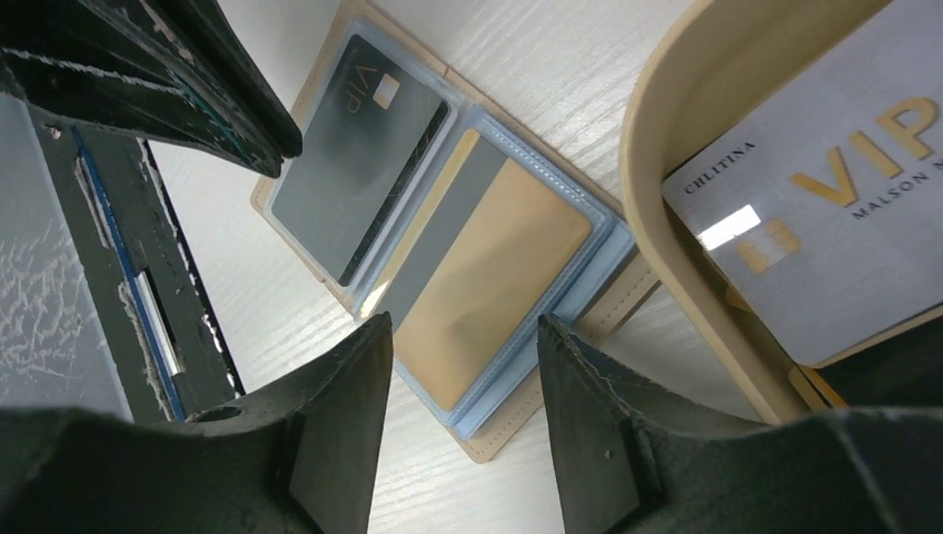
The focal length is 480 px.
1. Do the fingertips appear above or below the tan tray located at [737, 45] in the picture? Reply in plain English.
The fingertips appear below the tan tray located at [737, 45] in the picture.
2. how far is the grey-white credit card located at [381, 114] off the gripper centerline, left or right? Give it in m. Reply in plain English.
Roughly 0.031 m to the left for the grey-white credit card located at [381, 114].
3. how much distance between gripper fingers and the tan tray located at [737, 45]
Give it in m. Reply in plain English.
Approximately 0.103 m.
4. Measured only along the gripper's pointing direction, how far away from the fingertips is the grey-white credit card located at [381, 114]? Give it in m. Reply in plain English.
It's 0.077 m.
